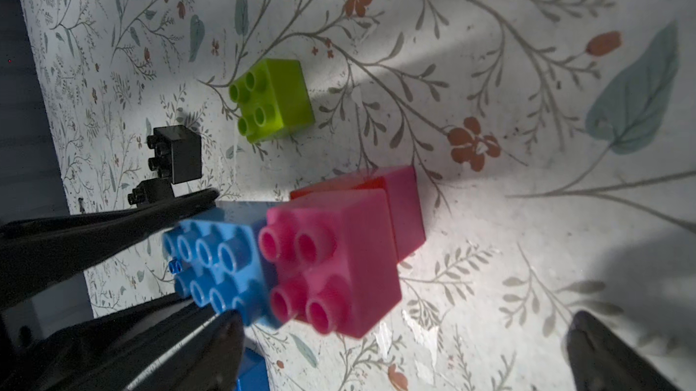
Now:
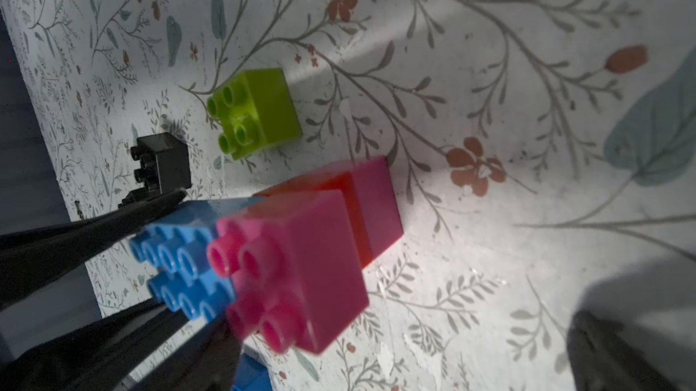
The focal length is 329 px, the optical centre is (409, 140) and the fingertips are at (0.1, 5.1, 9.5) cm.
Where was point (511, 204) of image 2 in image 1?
[505, 176]
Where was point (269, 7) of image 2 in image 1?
[290, 4]
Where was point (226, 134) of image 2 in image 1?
[245, 118]
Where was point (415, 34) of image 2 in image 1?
[423, 27]
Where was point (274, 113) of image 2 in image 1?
[290, 101]
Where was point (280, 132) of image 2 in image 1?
[294, 118]
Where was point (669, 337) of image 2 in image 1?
[644, 291]
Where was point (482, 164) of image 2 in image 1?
[479, 142]
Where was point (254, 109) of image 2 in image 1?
[273, 95]
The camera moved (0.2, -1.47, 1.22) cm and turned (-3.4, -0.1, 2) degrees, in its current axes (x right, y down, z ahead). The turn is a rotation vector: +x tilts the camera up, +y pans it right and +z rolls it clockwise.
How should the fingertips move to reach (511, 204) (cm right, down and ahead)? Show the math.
In image 1: (505, 176)
Lens distortion: small
Without the rotation = (505, 176) rotated by (3.4, 0.1, -2) degrees = (506, 153)
Shift in y = 153 − 204 = -51 px
Pixels from centre = 153 − 140 = 13 px
Depth = (focal length × move down − pixels from centre × move ahead) / shift = (329 × (-1.47) − 13 × 1.22) / (-51) = (-483.63 − 15.86) / (-51) = -499.49 / (-51) = 9.8 cm
Right of the camera = (x − centre x) × depth / focal length = (511 − 409) × 9.8 / 329 = 3.0 cm
Down from the camera = (y − centre y) × depth / focal length = (204 − 140) × 9.8 / 329 = 1.9 cm
Offset = (right, down, depth) − fingertips = (3.0, 1.9, 9.8) − (0.1, 5.1, 9.5) = (2.9, -3.2, 0.3) cm
Between the fingers? no
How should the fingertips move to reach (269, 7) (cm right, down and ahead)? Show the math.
In image 1: (290, 4)
Lens distortion: small, but non-square pixels can throw off triangulation
Depth by eye ≈ 14.9 cm
Right of the camera ≈ -6.4 cm
Down from the camera ≈ -5.6 cm
Offset = (right, down, depth) − fingertips = (-6.4, -5.6, 14.9) − (0.1, 5.1, 9.5) = (-6.5, -10.7, 5.4) cm
Between the fingers? no
